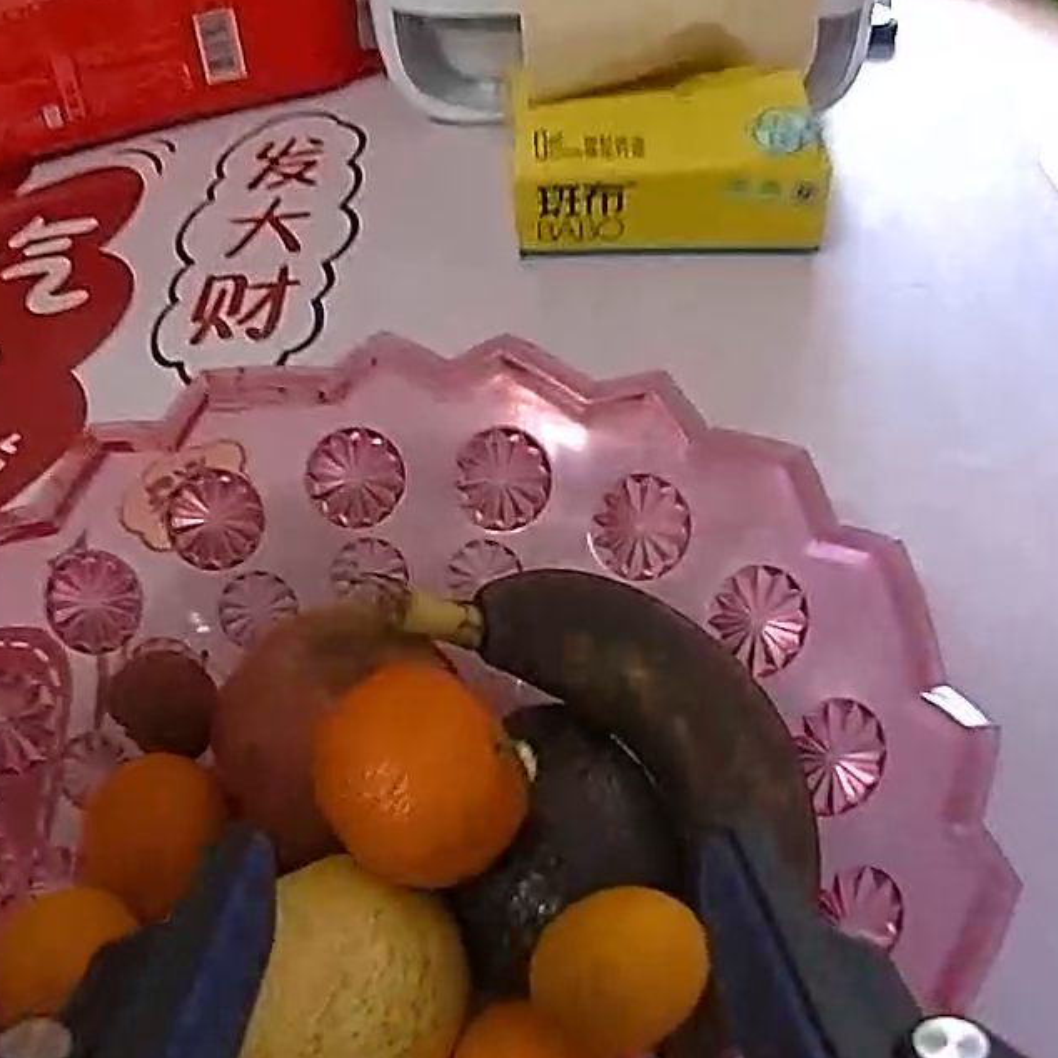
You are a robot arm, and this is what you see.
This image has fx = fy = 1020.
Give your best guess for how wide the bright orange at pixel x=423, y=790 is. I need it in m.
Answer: 0.039 m
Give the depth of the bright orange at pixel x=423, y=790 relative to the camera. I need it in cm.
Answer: 19.0 cm
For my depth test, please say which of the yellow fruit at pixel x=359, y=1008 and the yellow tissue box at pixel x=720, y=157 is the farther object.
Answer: the yellow tissue box
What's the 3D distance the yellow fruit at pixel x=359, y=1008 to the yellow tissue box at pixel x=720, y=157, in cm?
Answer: 34.2 cm
